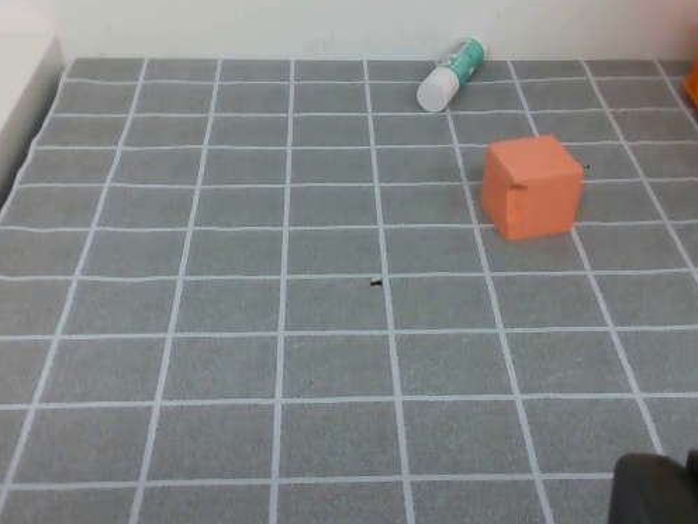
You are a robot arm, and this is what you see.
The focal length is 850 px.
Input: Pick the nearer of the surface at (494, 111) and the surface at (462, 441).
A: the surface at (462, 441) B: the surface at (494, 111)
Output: A
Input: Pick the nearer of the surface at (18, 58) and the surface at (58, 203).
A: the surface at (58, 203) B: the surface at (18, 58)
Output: A
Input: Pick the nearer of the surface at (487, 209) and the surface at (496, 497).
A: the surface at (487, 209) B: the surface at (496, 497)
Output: B
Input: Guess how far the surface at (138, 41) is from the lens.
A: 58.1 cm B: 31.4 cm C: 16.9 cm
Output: A
